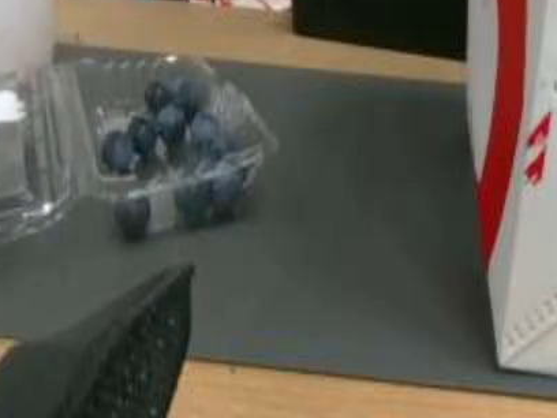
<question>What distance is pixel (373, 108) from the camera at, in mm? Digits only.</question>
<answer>546</answer>
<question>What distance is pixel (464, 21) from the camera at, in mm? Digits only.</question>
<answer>667</answer>
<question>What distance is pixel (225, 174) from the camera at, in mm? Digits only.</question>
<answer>373</answer>
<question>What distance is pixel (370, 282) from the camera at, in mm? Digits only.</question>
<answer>319</answer>
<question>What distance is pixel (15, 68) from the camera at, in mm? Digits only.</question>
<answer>568</answer>
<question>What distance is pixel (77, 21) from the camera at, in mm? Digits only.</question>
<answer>772</answer>
